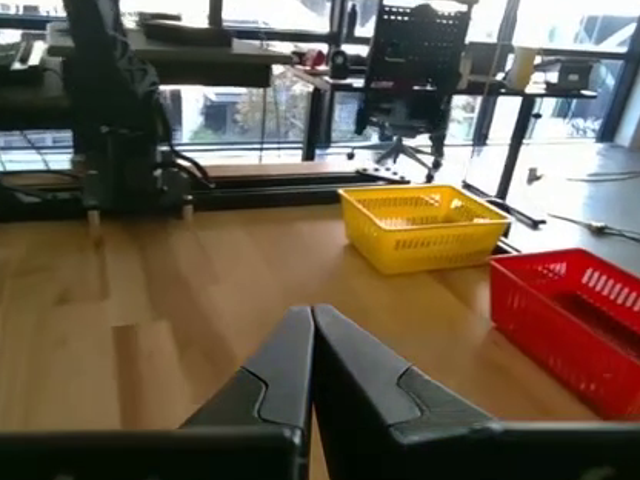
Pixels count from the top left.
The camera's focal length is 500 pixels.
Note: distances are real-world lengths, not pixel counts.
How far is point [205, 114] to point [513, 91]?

~6.6 feet

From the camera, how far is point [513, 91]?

~8.9 feet

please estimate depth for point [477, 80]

~8.4 feet

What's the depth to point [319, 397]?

~0.3 feet

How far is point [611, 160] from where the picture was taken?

~15.3 feet

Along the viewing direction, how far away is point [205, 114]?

~11.5 feet

